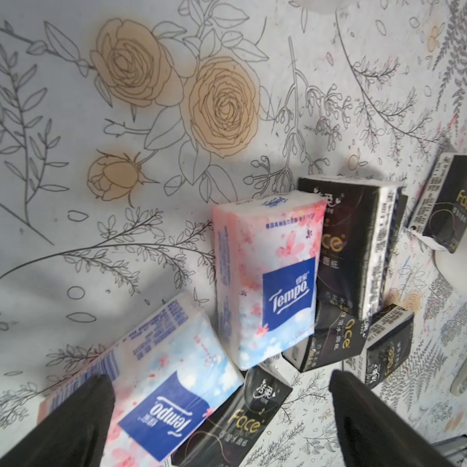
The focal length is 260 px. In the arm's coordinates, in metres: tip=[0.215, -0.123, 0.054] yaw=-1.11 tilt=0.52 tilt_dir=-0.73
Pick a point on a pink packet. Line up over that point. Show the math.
Pink packet: at (173, 387)
Where the gripper would land: (194, 349)
Gap right in the image ≈ -0.011 m
Gap up in the image ≈ -0.013 m
Image right, in the arm's axes = (cos(yaw), sin(yaw)) = (cos(-1.11), sin(-1.11)) = (0.445, -0.896)
Image up, in the arm's axes = (-sin(yaw), cos(yaw)) = (0.896, 0.445)
Move = gap right · image right + gap up · image up = -0.011 · (0.445, -0.896) + (-0.013) · (0.896, 0.445) = (-0.017, 0.004) m
Goal = tip + move = (0.215, -0.123) + (-0.017, 0.004) = (0.198, -0.119) m
Length of the move = √((-0.017)² + 0.004²) = 0.017 m
Lined up before the move (within 0.02 m)? 0.017 < 0.02, so yes
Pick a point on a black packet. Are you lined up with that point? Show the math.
Black packet: at (242, 421)
Where the gripper would land: (194, 349)
Gap right in the image ≈ 0.030 m
Gap up in the image ≈ -0.057 m
Image right, in the arm's axes = (cos(yaw), sin(yaw)) = (cos(-1.11), sin(-1.11)) = (0.445, -0.896)
Image up, in the arm's axes = (-sin(yaw), cos(yaw)) = (0.896, 0.445)
Move = gap right · image right + gap up · image up = 0.030 · (0.445, -0.896) + (-0.057) · (0.896, 0.445) = (-0.038, -0.052) m
Goal = tip + move = (0.215, -0.123) + (-0.038, -0.052) = (0.177, -0.175) m
Length of the move = √((-0.038)² + (-0.052)²) = 0.064 m
Lined up (within 0.02 m)? 0.064 ≥ 0.02, so no
